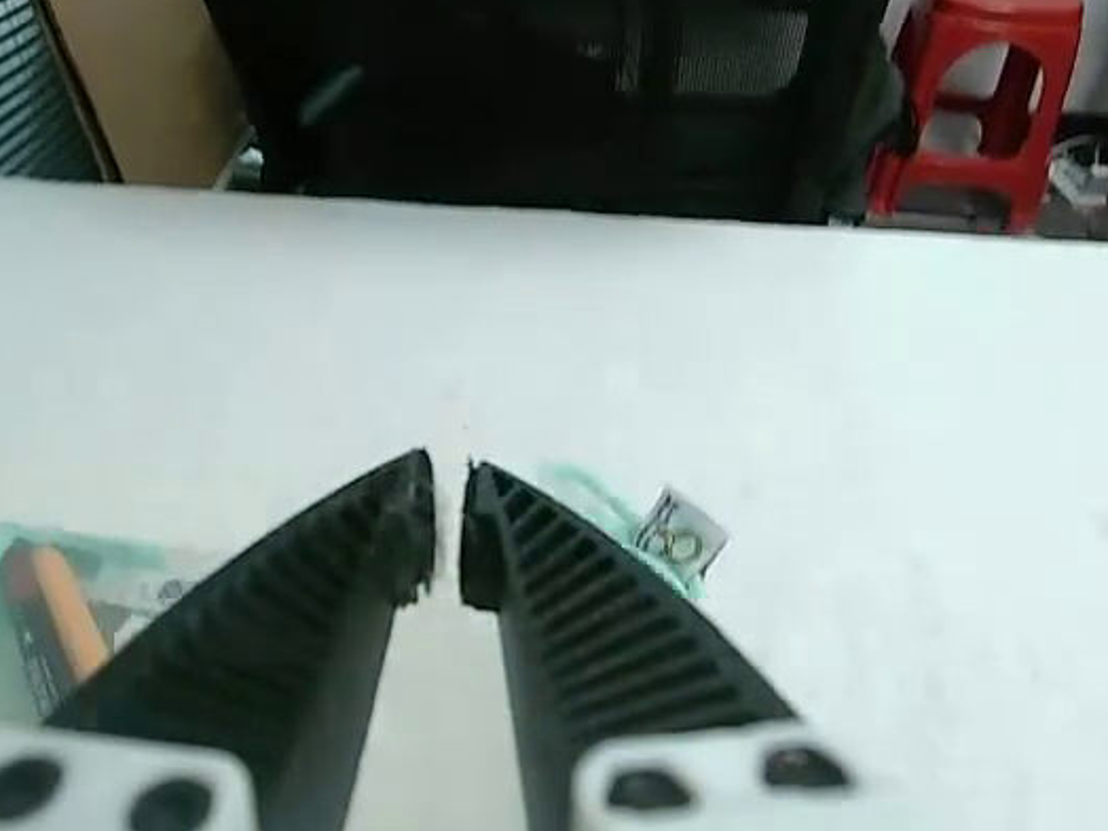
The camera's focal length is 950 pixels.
Q: Is the width of the tag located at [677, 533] over 0.04 meters? (Y/N)
A: N
Q: what's the camera-frame offset from the red stool located at [969, 9] to the tag located at [677, 533] (left/right, up/down, forward/back)?
A: 0.746 meters to the left, 0.622 meters down, 1.284 meters back
